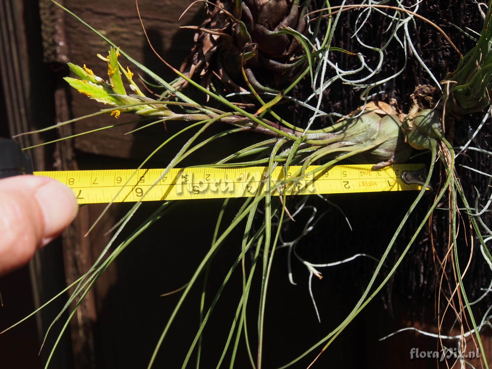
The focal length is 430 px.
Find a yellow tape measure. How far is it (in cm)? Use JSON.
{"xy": [231, 181], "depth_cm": 20.8}
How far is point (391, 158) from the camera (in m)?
0.21
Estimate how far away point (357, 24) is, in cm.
22.2
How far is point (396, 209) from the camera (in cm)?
22.9
